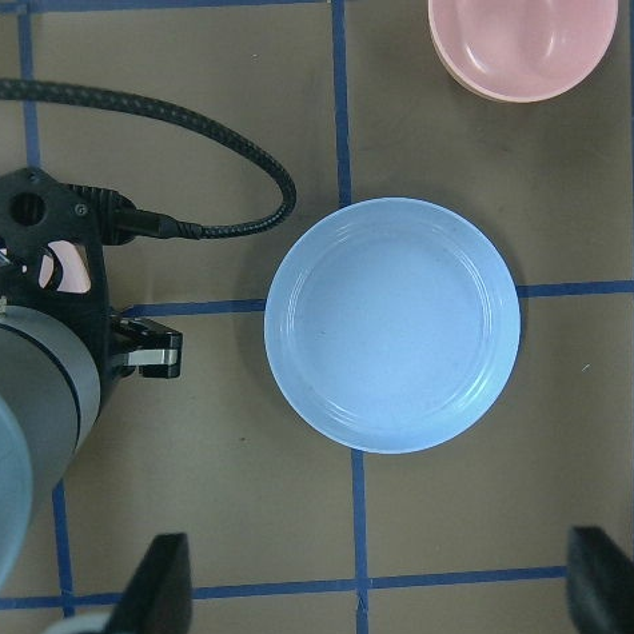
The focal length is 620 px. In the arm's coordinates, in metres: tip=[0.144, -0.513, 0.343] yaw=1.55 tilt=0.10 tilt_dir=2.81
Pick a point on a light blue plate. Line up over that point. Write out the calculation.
Light blue plate: at (393, 327)
Where the gripper would land: (332, 385)
Error right in the image ≈ 0.050 m
Error up in the image ≈ 0.045 m
Image right, in the arm's axes = (cos(yaw), sin(yaw)) = (cos(1.55), sin(1.55)) = (0.021, 1.000)
Image up, in the arm's axes = (-sin(yaw), cos(yaw)) = (-1.000, 0.021)
Move = error right * image right + error up * image up = 0.050 * (0.021, 1.000) + 0.045 * (-1.000, 0.021) = (-0.044, 0.051) m
Goal = tip + move = (0.144, -0.513) + (-0.044, 0.051) = (0.100, -0.462) m
Length of the move = sqrt((-0.044)^2 + 0.051^2) = 0.067 m
Lined up already (within 0.02 m)? 0.067 >= 0.02, so no
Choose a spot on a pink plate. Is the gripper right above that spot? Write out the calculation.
Pink plate: at (510, 50)
Where the gripper would land: (332, 385)
Error right in the image ≈ 0.145 m
Error up in the image ≈ 0.260 m
Image right, in the arm's axes = (cos(yaw), sin(yaw)) = (cos(1.55), sin(1.55)) = (0.021, 1.000)
Image up, in the arm's axes = (-sin(yaw), cos(yaw)) = (-1.000, 0.021)
Move = error right * image right + error up * image up = 0.145 * (0.021, 1.000) + 0.260 * (-1.000, 0.021) = (-0.257, 0.150) m
Goal = tip + move = (0.144, -0.513) + (-0.257, 0.150) = (-0.113, -0.363) m
Length of the move = sqrt((-0.257)^2 + 0.150^2) = 0.298 m
Lined up (within 0.02 m)? 0.298 >= 0.02, so no
